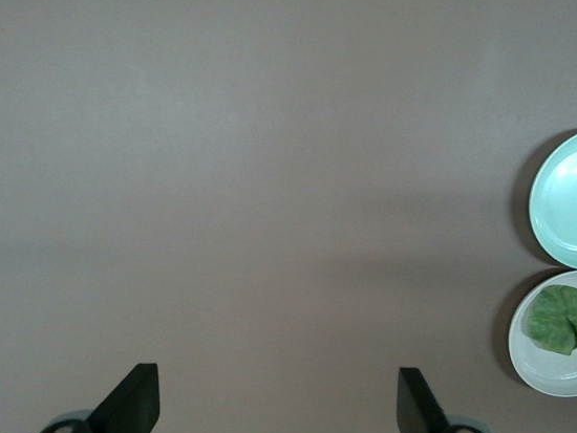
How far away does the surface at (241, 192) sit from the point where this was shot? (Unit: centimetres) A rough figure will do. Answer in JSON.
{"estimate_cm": 57}
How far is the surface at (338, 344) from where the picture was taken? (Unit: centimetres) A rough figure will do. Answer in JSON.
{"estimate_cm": 60}
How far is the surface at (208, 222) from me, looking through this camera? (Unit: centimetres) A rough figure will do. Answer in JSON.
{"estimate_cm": 58}
